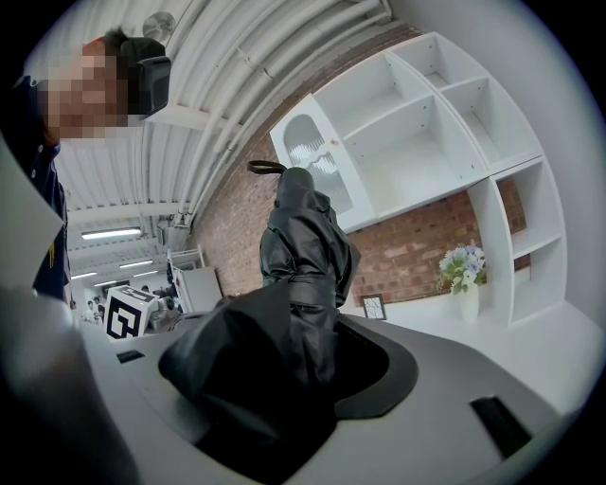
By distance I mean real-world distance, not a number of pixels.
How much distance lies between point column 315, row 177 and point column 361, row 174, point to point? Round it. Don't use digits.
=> Eighteen centimetres
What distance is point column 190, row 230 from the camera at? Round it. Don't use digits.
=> Two hundred seventy-four centimetres
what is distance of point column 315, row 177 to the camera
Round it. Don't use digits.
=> Fifty-four centimetres
